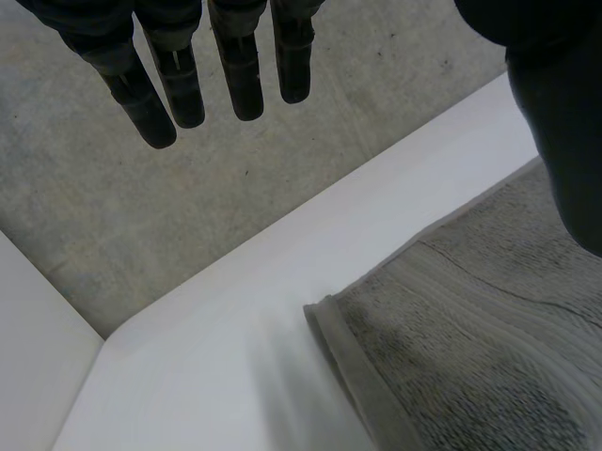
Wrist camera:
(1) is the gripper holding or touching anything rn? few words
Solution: Nothing that I can see
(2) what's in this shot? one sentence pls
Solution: A grey towel lies on a white surface, with black robot fingers at the top and right and a mottled grey surface beyond.
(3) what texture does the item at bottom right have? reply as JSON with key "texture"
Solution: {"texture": "fuzzy pile with flatter woven bands"}
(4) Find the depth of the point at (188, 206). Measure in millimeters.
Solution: 614
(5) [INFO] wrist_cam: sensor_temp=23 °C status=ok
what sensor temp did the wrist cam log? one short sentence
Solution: The wrist cam logged a sensor temp of 23 °C.
